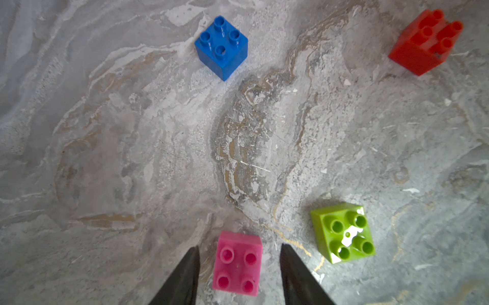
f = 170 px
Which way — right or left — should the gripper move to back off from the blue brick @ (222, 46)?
right
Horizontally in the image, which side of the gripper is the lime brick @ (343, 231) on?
right
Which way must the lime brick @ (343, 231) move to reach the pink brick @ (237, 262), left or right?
left
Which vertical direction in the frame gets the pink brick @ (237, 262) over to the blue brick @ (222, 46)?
up
